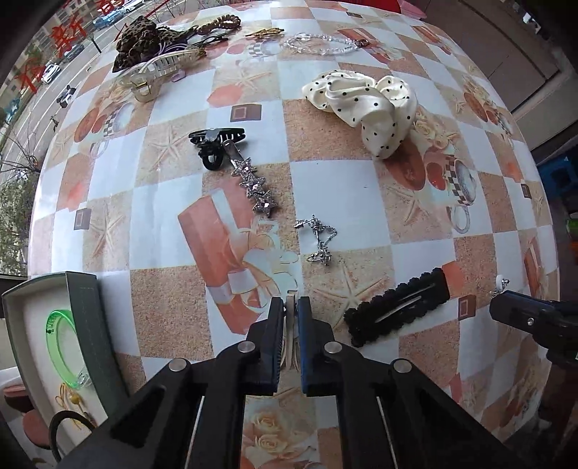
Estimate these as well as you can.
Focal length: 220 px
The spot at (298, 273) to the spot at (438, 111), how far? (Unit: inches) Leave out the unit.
8.0
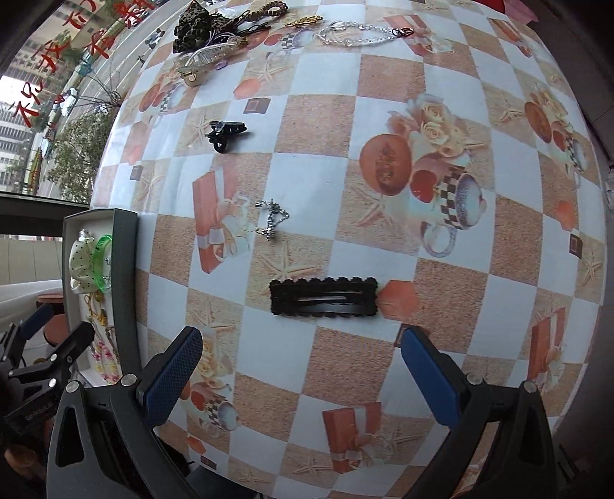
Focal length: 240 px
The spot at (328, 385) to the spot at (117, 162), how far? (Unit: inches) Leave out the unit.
15.6
